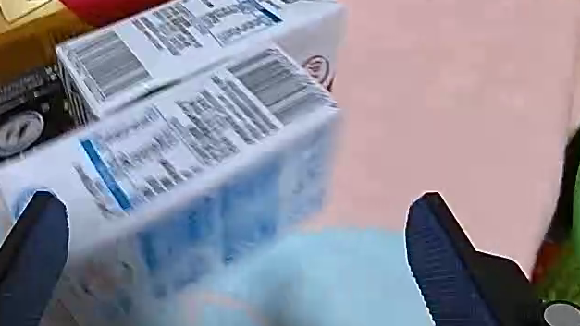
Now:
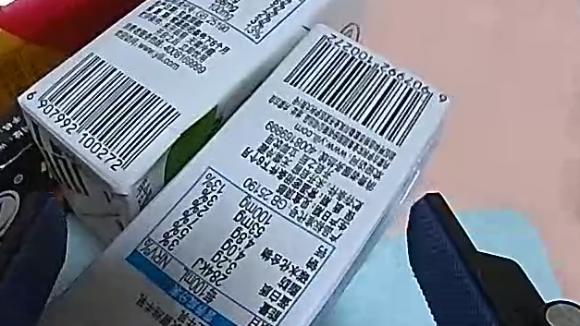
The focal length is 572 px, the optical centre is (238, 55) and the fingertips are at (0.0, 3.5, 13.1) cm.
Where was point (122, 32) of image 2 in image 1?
[136, 21]
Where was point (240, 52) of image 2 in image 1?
[208, 49]
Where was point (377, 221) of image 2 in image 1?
[244, 164]
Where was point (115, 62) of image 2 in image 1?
[124, 38]
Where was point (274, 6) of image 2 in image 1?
[245, 25]
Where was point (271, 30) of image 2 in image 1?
[236, 40]
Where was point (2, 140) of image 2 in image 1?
[41, 78]
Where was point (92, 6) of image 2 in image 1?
[132, 4]
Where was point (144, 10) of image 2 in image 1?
[157, 10]
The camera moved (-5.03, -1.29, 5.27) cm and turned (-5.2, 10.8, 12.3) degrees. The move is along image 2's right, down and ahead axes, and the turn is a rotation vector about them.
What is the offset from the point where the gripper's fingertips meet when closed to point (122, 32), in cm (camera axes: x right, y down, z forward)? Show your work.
Match in image 1: (136, 21)
Lens distortion: small
Corrected for the turn = (136, 21) rotated by (5.2, -10.8, -12.3) degrees = (8, 2)
Shift in x = 8 - 122 = -114 px
Pixels from centre = 8 - 238 = -230 px
Depth = (focal length × move right - pixels from centre × move ahead) / shift = (572 × (-5.03) - (-230) × 5.27) / (-114) = (-2877.16 - (-1212.1)) / (-114) = -1665.06 / (-114) = 14.6 cm
Right of the camera = (x - centre x) × depth / focal length = (122 - 238) × 14.6 / 572 = -3.0 cm
Down from the camera = (y - centre y) × depth / focal length = (32 - 55) × 14.6 / 572 = -0.6 cm
From the fingertips = (right, down, depth) - fingertips = (-3.0, -0.6, 14.6) - (0.0, 3.5, 13.1) = (-3.0, -4.1, 1.5) cm
Between the fingers? no
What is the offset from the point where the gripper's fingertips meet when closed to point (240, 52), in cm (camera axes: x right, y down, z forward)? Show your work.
Match in image 1: (208, 49)
Lens distortion: small
Corrected for the turn = (208, 49) rotated by (5.2, -10.8, -12.3) degrees = (92, 15)
Shift in x = 92 - 240 = -148 px
Pixels from centre = 92 - 238 = -146 px
Depth = (focal length × move right - pixels from centre × move ahead) / shift = (572 × (-5.03) - (-146) × 5.27) / (-148) = (-2877.16 - (-769.42)) / (-148) = -2107.74 / (-148) = 14.2 cm
Right of the camera = (x - centre x) × depth / focal length = (240 - 238) × 14.2 / 572 = 0.0 cm
Down from the camera = (y - centre y) × depth / focal length = (52 - 55) × 14.2 / 572 = -0.1 cm
From the fingertips = (right, down, depth) - fingertips = (0.0, -0.1, 14.2) - (0.0, 3.5, 13.1) = (0.0, -3.6, 1.1) cm
Between the fingers? no
